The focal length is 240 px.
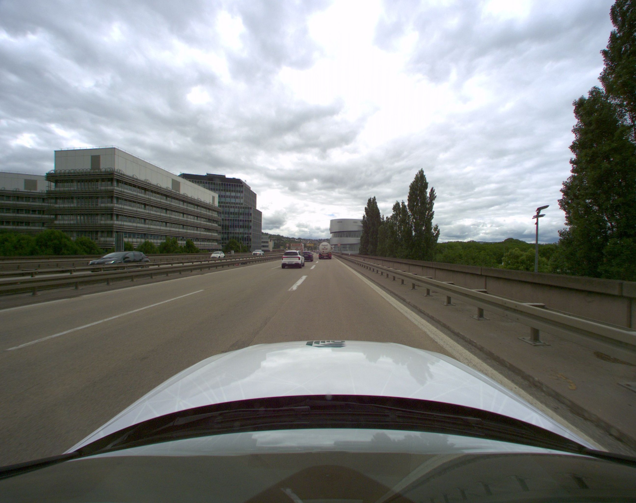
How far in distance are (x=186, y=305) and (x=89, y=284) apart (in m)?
7.42

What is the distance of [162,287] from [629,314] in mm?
13392

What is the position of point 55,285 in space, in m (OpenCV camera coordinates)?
(-10.45, 1.35, 9.31)

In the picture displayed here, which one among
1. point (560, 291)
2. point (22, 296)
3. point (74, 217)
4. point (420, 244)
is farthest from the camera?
point (74, 217)

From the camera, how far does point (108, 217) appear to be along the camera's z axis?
2338 inches

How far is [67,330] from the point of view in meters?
4.74

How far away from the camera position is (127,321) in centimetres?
529

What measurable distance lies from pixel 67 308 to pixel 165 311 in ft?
9.58

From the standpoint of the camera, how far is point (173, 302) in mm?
7346

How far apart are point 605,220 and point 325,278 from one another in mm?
14357

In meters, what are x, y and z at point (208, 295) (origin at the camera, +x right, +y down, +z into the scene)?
(-4.03, 1.59, 8.40)

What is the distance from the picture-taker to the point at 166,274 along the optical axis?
15540mm

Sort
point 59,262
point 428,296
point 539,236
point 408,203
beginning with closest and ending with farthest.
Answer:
point 428,296, point 59,262, point 539,236, point 408,203

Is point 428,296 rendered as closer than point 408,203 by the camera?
Yes

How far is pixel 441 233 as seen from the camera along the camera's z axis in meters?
39.7

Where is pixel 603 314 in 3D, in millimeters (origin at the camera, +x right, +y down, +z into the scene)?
(4324, 984, 3656)

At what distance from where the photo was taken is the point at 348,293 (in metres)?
8.62

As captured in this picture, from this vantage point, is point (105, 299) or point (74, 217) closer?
point (105, 299)

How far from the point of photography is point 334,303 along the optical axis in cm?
704

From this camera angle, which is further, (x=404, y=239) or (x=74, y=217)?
(x=74, y=217)

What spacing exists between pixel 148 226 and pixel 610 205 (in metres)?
87.9

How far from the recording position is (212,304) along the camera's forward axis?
6977 mm

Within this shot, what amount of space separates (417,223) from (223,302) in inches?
1481
